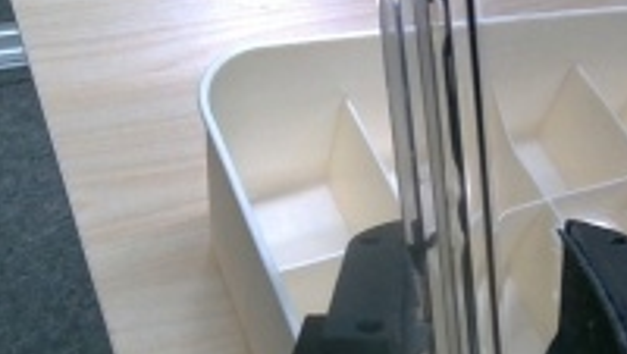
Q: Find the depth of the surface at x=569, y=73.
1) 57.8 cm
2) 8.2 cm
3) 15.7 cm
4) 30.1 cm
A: 4)
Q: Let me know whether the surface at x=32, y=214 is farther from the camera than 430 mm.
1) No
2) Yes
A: 2)
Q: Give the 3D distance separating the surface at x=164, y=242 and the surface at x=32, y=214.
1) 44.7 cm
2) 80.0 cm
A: 2)
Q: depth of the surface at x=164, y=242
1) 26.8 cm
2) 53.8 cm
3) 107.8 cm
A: 1)
